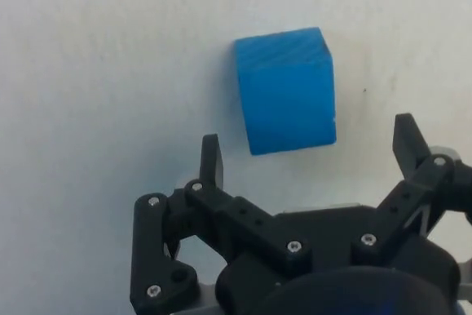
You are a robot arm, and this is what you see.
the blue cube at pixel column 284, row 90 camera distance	256 millimeters
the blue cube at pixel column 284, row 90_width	48 millimeters
